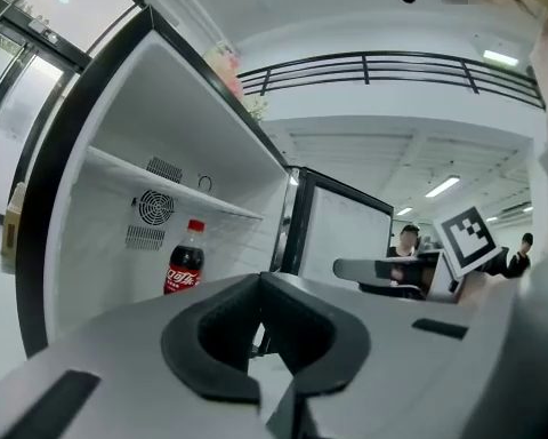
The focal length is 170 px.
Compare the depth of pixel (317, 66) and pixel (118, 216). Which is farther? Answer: pixel (317, 66)
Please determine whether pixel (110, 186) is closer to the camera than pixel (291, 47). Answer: yes
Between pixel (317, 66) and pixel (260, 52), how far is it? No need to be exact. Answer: 169 cm
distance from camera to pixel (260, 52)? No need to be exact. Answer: 267 cm
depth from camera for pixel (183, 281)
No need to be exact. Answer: 26 cm
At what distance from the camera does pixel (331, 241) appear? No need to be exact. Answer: 44 cm
